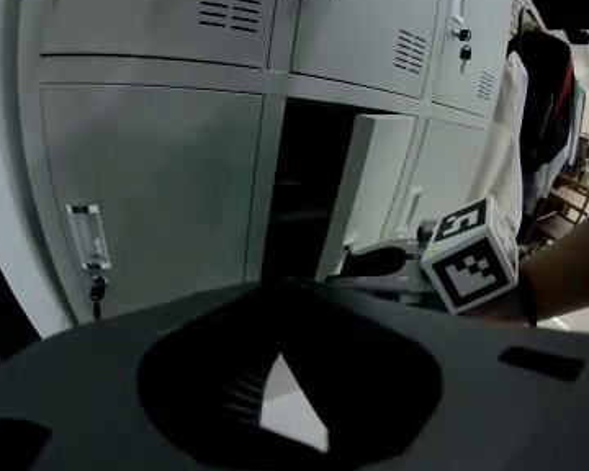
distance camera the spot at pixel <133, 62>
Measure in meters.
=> In camera coordinates, the spot at pixel <133, 62> has a depth of 0.179 meters.
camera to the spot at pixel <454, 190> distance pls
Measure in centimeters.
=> Looking through the camera, the spot at pixel <454, 190> is about 56.8 centimeters away.
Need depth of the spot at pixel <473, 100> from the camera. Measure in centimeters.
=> Looking through the camera, the spot at pixel <473, 100> is about 42.7 centimeters away.
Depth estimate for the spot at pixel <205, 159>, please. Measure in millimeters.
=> From the viewpoint of this photo, the spot at pixel <205, 159> is 277 millimeters away.
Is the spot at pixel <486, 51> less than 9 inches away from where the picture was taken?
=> nope
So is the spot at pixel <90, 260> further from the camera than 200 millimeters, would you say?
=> yep
